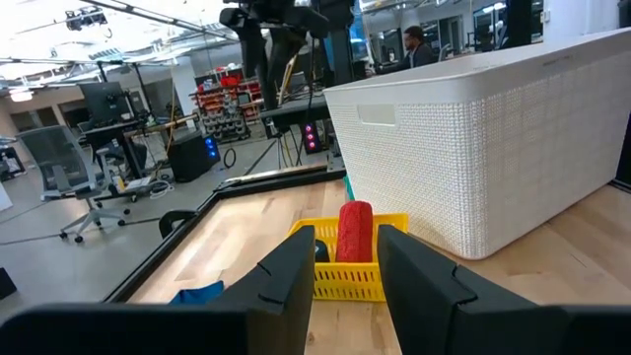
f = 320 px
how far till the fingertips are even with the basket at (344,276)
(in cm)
19.2
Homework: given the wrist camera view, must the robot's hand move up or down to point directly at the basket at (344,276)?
down
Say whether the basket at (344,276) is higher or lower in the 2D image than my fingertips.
lower
